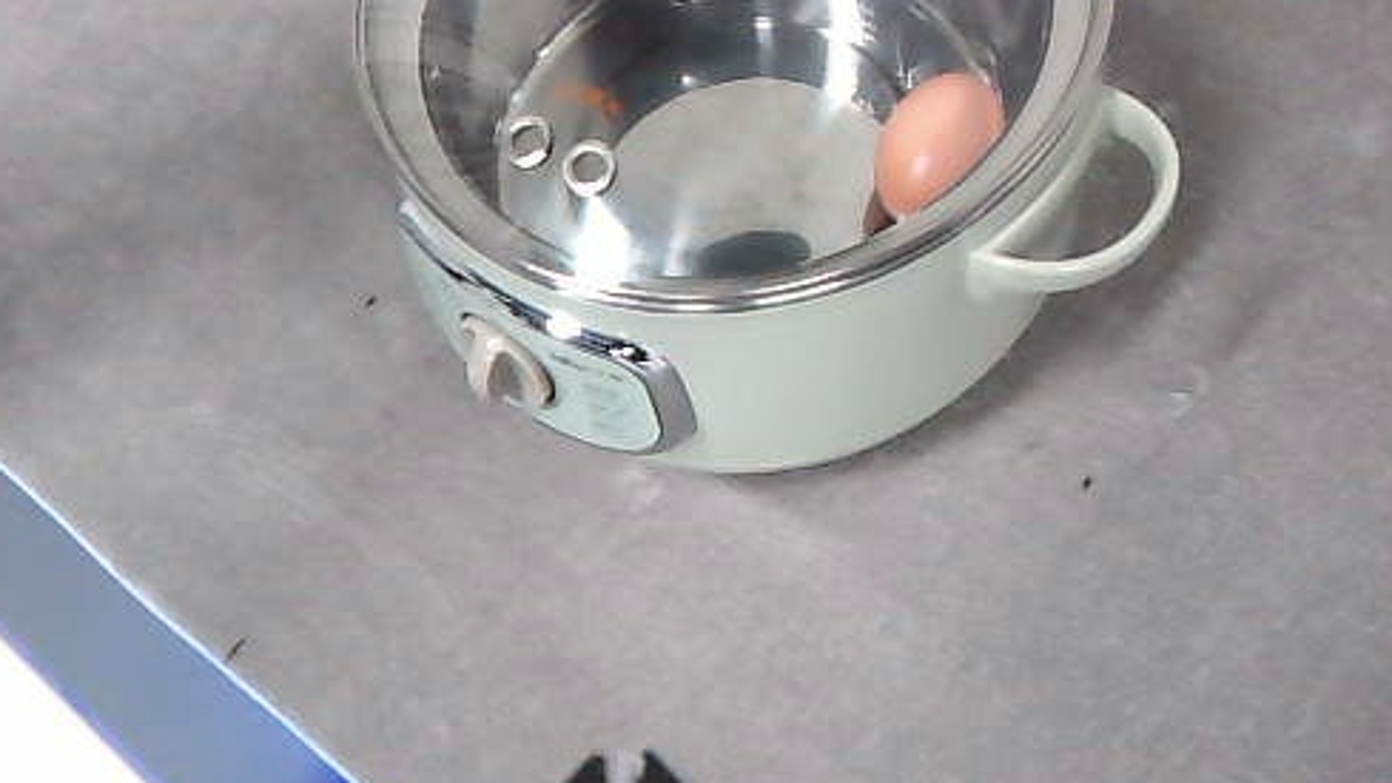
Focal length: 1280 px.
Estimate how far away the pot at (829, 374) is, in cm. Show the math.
Real span ≈ 23.9 cm
Edge pixels: (394, 167), (1182, 167)
Span in pixels = 1182 - 394 = 788 px
Distance from the camera = focal length * real span / span in pixels = 1280 * 23.9 / 788 = 38.8 cm
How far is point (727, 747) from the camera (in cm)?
45.9
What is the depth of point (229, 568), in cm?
51.2
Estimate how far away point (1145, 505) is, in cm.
46.7
